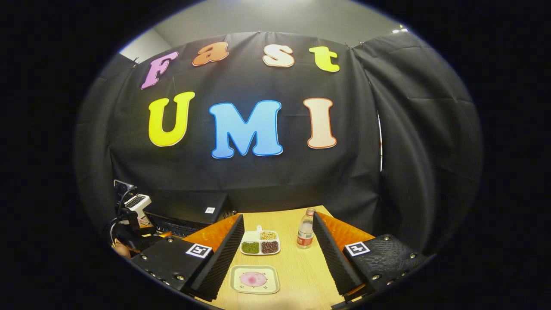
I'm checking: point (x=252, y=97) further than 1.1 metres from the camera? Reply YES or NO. NO
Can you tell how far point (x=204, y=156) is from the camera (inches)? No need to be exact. That's 22 inches.
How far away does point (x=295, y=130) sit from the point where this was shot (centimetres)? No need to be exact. Roughly 62 centimetres from the viewpoint.
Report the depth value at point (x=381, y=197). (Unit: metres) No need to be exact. Its depth is about 0.73 metres.
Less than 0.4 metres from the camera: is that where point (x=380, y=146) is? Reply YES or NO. NO
